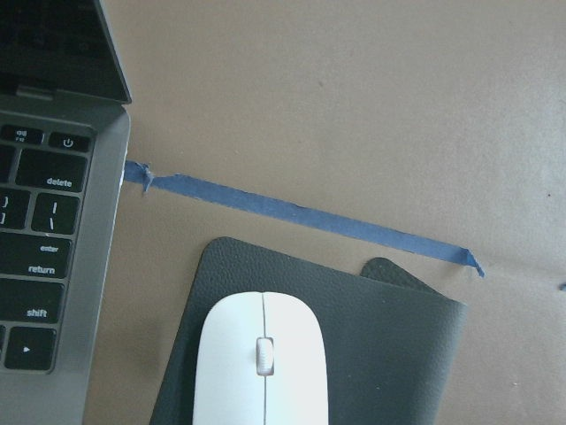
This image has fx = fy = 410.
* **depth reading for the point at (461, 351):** 0.23 meters
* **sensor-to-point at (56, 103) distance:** 0.18 meters
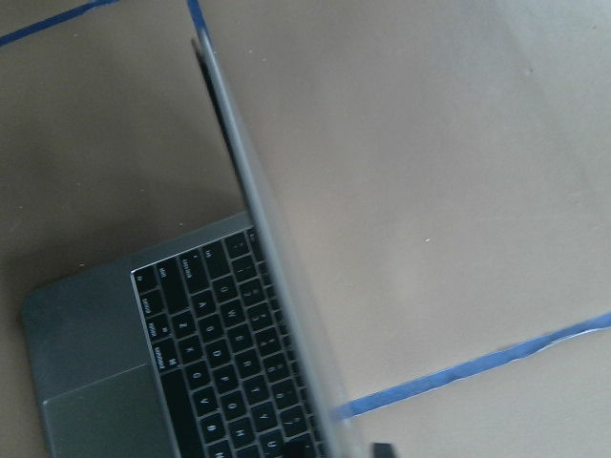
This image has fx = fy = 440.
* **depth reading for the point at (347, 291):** 0.33 meters
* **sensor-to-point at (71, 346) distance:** 0.34 meters
